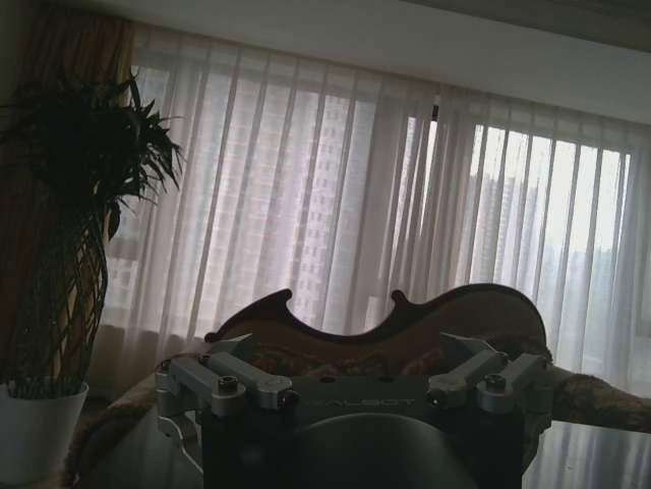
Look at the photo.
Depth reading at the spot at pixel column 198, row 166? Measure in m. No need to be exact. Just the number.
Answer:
2.5
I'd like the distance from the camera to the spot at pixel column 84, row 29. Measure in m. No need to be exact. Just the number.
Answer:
2.3
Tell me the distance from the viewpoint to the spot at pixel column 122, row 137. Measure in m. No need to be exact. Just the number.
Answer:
1.7
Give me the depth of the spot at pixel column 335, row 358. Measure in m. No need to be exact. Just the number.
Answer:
1.8
